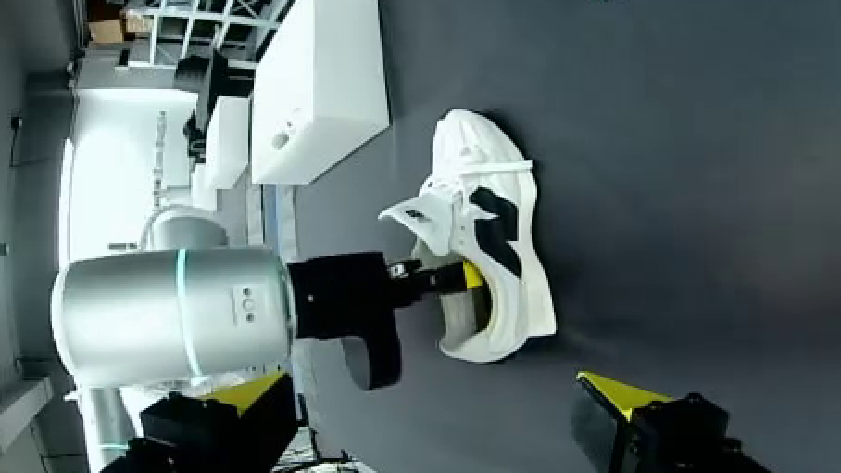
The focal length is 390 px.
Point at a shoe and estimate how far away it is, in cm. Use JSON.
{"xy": [471, 212], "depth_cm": 39.1}
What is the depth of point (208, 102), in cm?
286.5
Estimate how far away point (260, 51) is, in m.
3.876
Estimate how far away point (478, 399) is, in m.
0.497
